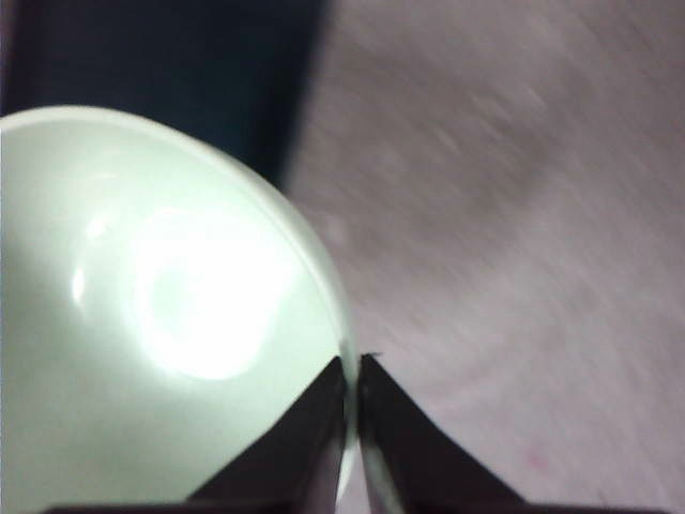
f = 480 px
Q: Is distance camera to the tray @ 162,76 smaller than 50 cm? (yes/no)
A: yes
